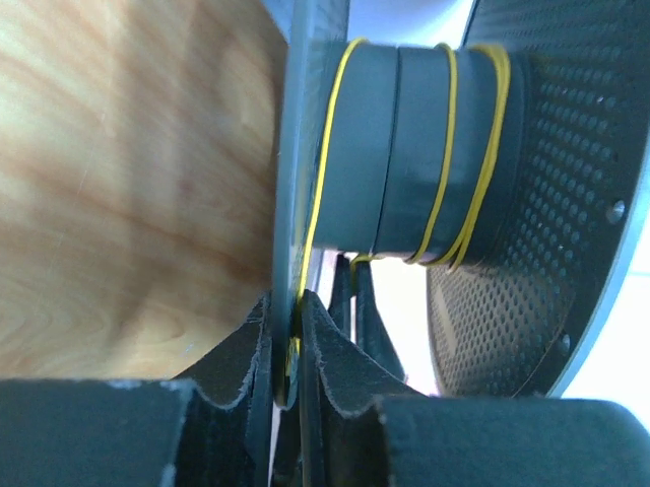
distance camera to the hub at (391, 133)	6.5 in
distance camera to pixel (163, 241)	5.9 in
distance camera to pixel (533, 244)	5.5 in
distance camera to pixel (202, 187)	6.6 in
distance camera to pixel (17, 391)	1.2 in
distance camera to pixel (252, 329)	4.1 in
